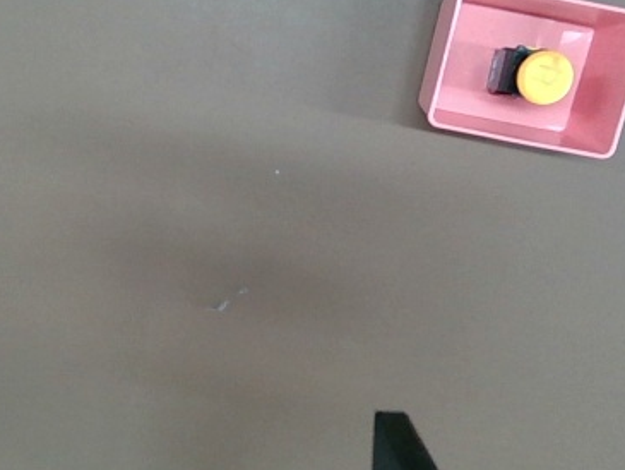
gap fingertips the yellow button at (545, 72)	41.9 cm
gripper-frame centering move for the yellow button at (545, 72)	24.3 cm right and 10.4 cm up
